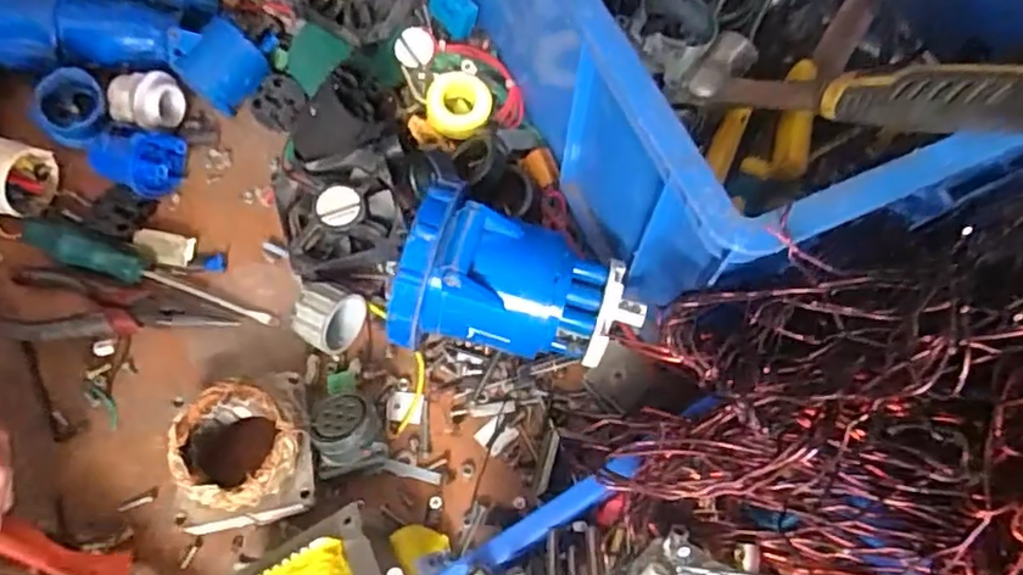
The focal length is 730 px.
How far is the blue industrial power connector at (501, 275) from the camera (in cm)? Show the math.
Opposite edges: (415, 214), (644, 323)
Physical size ≈ 14.9 cm
Apparent size = √((644 - 415)² + (323 - 214)²) = 254 px
Depth = focal length × physical size / apparent size = 730 × 14.9 / 254 = 42.8 cm
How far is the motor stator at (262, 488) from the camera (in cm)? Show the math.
Opposite edges: (240, 380), (240, 529)
Physical size ≈ 8.8 cm
Apparent size = 529 - 380 = 149 px
Depth = focal length × physical size / apparent size = 730 × 8.8 / 149 = 43.1 cm
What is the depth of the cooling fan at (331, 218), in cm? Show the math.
Opposite edges: (278, 211), (403, 211)
Physical size ≈ 8.6 cm
Apparent size = 403 - 278 = 125 px
Depth = focal length × physical size / apparent size = 730 × 8.6 / 125 = 50.2 cm
